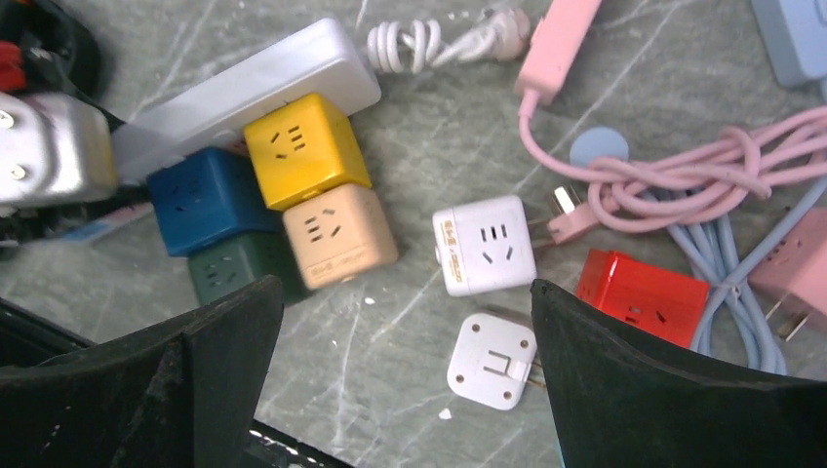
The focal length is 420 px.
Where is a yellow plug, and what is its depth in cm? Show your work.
Position in the image: (305, 153)
Edges: (253, 166), (354, 136)
Apparent span = √((354 - 253)² + (166 - 136)²) = 105 px
Actual span ≈ 7.2 cm
Depth = focal length · actual span / apparent span = 420 · 7.2 / 105 = 28.8 cm
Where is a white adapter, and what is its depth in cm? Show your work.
Position in the image: (481, 229)
Edges: (437, 256), (529, 237)
Apparent span = √((529 - 437)² + (256 - 237)²) = 94 px
Actual span ≈ 5.8 cm
Depth = focal length · actual span / apparent span = 420 · 5.8 / 94 = 25.9 cm
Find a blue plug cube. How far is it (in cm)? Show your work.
Position in the image: (208, 200)
Edges: (200, 151), (224, 238)
Apparent span = √((224 - 200)² + (238 - 151)²) = 90 px
Actual span ≈ 6.2 cm
Depth = focal length · actual span / apparent span = 420 · 6.2 / 90 = 28.9 cm
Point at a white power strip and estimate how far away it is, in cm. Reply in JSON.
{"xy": [311, 63], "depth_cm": 25.9}
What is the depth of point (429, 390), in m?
0.33
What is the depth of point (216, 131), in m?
0.28
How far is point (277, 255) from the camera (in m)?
0.31
